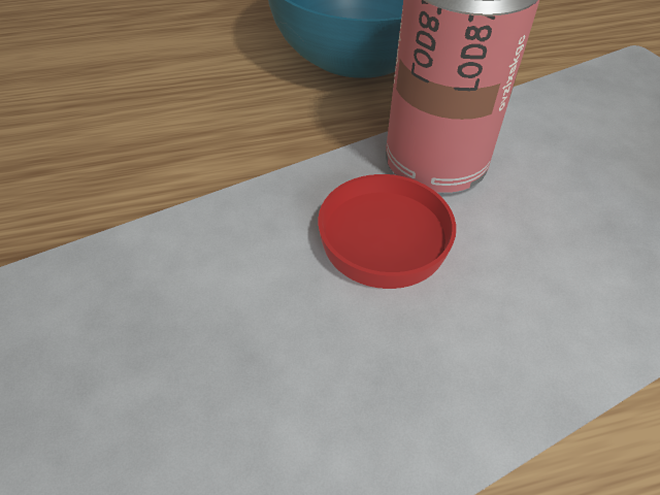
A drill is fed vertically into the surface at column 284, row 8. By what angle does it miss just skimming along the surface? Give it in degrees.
2
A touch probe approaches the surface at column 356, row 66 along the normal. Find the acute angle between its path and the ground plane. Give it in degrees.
31
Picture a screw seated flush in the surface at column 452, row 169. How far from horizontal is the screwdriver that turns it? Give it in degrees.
0
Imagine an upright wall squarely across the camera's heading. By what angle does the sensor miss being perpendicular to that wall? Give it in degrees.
40
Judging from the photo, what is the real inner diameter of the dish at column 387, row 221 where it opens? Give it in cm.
7.2
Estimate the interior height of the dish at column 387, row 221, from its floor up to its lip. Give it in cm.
1.1
